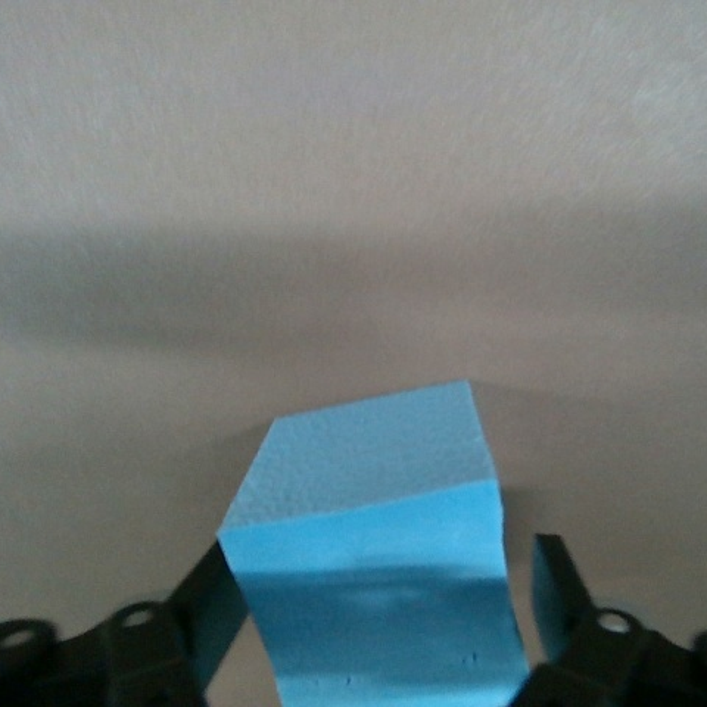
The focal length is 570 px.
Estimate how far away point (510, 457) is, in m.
0.169
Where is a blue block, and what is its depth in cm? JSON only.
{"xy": [360, 536], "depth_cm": 11.5}
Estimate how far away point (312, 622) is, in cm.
12.1
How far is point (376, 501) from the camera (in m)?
0.114
